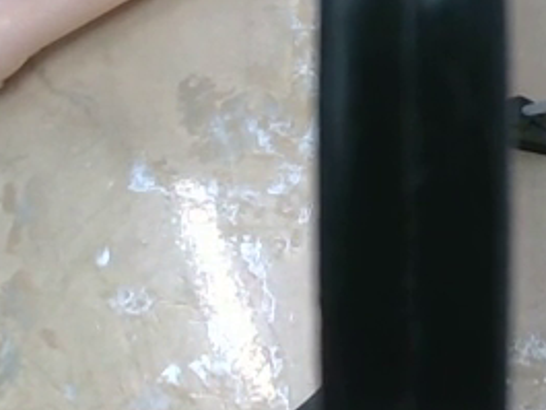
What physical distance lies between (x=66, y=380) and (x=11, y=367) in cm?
3.3

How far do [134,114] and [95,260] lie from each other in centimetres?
8.6

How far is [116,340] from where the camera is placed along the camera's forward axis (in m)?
0.42

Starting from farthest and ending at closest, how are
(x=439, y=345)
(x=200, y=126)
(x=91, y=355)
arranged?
(x=200, y=126) > (x=91, y=355) > (x=439, y=345)

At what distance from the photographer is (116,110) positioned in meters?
0.48

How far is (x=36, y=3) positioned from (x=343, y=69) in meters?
0.46

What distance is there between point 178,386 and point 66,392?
59 millimetres

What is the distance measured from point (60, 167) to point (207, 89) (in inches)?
3.63

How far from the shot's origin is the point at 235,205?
432 mm

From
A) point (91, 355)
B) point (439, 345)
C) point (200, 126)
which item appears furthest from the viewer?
point (200, 126)

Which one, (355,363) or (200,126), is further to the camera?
(200,126)

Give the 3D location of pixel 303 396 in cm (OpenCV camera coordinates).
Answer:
(1.5, 9.0, 38.1)

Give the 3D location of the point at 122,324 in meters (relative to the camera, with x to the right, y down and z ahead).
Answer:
(-0.074, 0.061, 0.427)

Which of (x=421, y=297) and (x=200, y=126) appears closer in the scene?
(x=421, y=297)

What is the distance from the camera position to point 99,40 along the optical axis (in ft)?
1.65

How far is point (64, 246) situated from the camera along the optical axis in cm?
45.6

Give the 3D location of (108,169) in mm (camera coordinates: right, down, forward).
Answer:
(-88, -18, 466)

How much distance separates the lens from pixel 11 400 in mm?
430

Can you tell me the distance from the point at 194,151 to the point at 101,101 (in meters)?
0.07

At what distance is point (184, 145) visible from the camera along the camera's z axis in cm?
45.7

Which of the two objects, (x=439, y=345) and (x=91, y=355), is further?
(x=91, y=355)

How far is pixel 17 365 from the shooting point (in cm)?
43.7

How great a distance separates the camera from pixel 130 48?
0.49 meters
